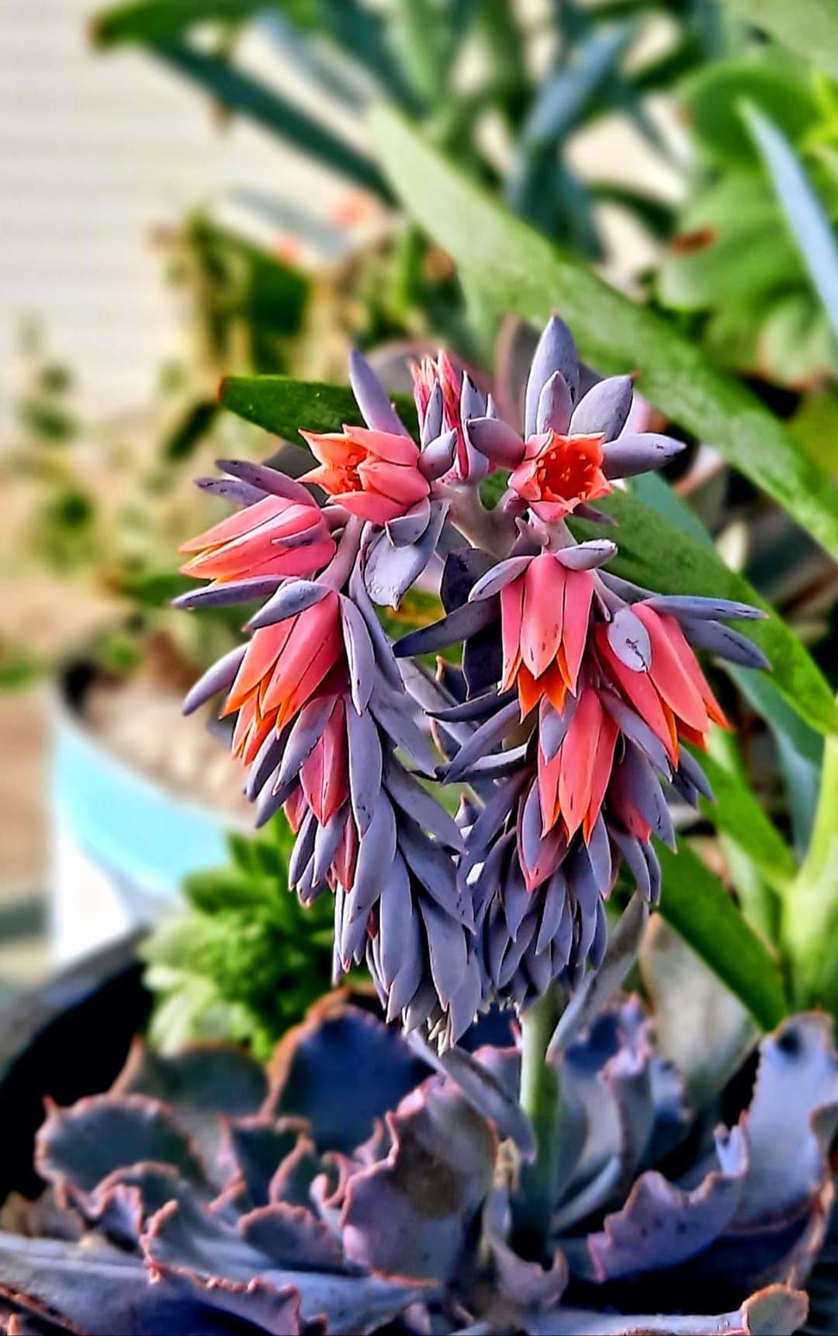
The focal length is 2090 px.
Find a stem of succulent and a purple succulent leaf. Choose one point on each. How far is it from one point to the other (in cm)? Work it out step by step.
Stem of succulent: pixel (542, 1126), depth ≈ 32.2 cm
Purple succulent leaf: pixel (424, 1188), depth ≈ 32.0 cm
Difference across the image ≈ 2.0 cm
Depth difference = 32.2 − 32.0 = 0.2 cm
Total distance = √(difference across the image² + depth difference²) = √(2.0² + 0.2²) = 2.0 cm
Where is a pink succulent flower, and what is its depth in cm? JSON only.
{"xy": [261, 543], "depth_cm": 26.0}
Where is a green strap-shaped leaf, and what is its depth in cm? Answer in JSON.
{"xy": [299, 405], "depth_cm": 29.1}
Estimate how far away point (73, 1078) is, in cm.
42.5
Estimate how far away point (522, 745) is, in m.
0.28
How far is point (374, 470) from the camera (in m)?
0.26
